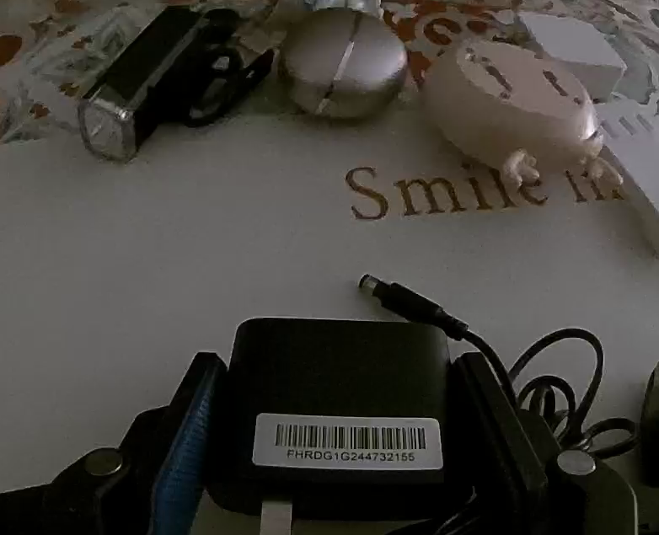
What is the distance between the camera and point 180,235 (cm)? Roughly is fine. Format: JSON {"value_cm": 17}
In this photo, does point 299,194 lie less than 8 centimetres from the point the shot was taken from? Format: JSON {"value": false}
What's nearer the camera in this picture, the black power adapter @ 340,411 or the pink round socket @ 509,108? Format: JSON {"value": "black power adapter"}
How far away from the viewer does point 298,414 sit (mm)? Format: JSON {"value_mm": 101}
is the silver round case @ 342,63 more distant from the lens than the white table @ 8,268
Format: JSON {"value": true}
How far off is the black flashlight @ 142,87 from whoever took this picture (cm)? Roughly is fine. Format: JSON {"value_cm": 17}
